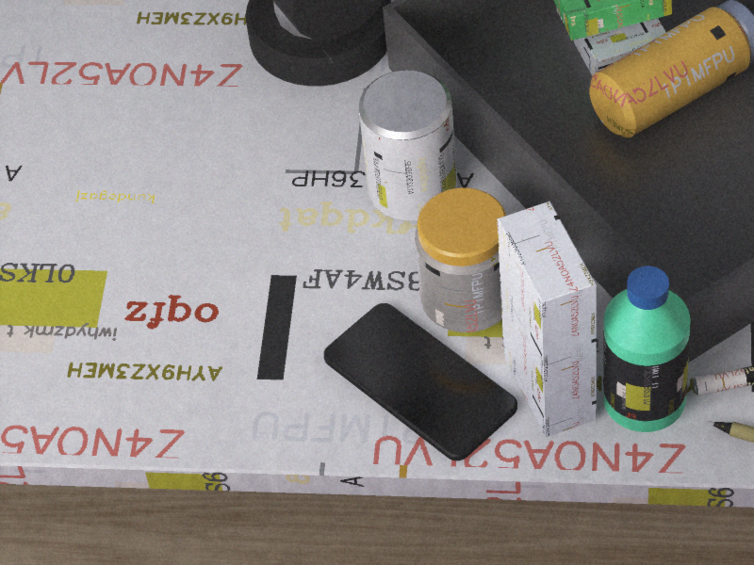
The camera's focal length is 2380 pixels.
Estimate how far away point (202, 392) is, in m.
1.865
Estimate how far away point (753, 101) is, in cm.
200.4
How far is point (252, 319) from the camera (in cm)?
190.5
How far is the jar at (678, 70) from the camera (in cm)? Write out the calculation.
Actual span: about 5.9 cm
Opposite edges: (659, 37), (695, 99)
Span in pixels = sqrt((695 - 659)^2 + (99 - 37)^2) = 72 px
Depth = focal length * actual span / span in pixels = 2380 * 5.9 / 72 = 195.0 cm
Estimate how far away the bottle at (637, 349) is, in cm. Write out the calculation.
Actual span: about 6.2 cm
Opposite edges: (603, 349), (688, 349)
Span in pixels = 688 - 603 = 85 px
Depth = focal length * actual span / span in pixels = 2380 * 6.2 / 85 = 173.6 cm
